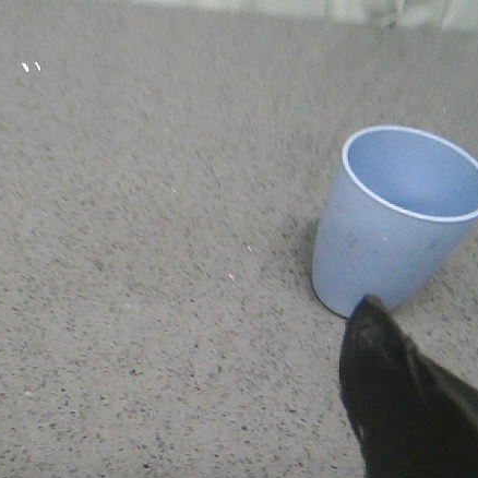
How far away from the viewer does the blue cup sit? Approximately 33.1 cm
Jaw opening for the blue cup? Approximately 7.0 cm
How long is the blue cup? Approximately 11.7 cm
